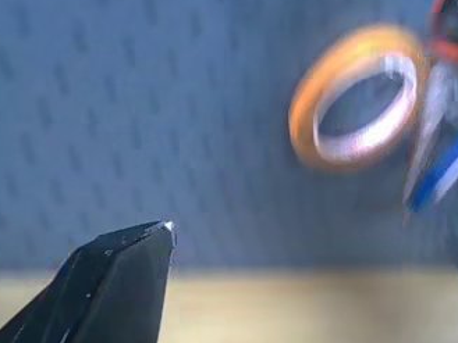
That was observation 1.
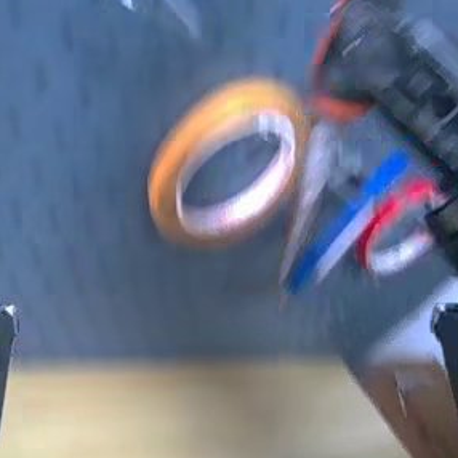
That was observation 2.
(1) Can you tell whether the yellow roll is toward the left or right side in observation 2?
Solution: left
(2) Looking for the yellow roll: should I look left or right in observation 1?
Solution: right
